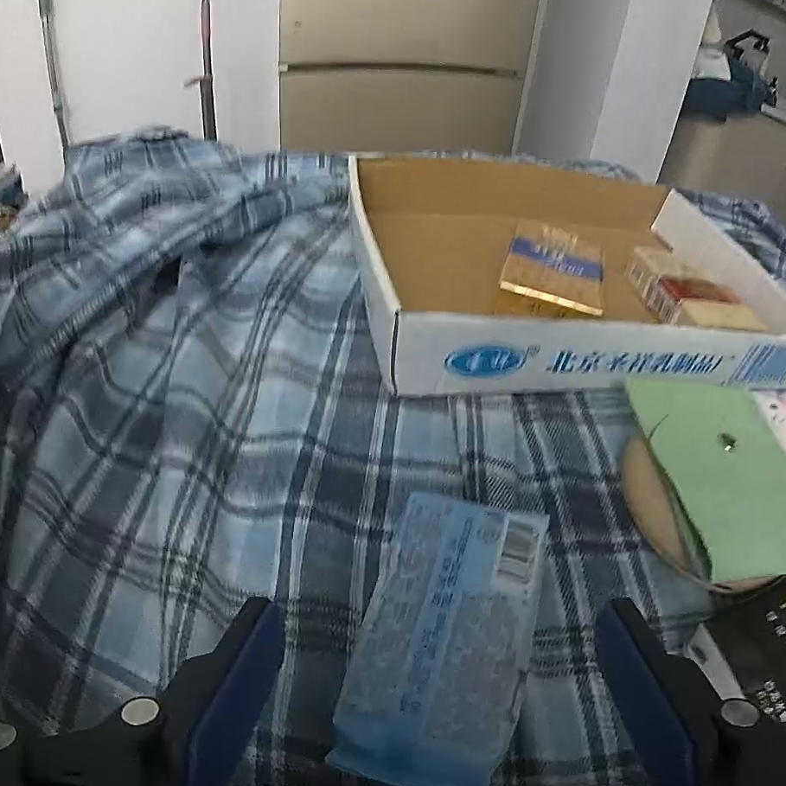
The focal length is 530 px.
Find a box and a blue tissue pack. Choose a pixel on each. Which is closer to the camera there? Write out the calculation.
Box: at (578, 367), depth: about 21.3 cm
Blue tissue pack: at (440, 641), depth: about 12.4 cm
Depths: 12.4 < 21.3
Closer to the camera: blue tissue pack
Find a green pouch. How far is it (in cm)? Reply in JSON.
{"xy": [729, 479], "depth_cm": 17.4}
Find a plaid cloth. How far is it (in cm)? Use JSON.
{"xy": [50, 417], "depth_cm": 16.7}
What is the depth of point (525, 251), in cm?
26.7
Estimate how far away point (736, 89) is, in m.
0.991
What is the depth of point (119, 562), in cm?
15.3
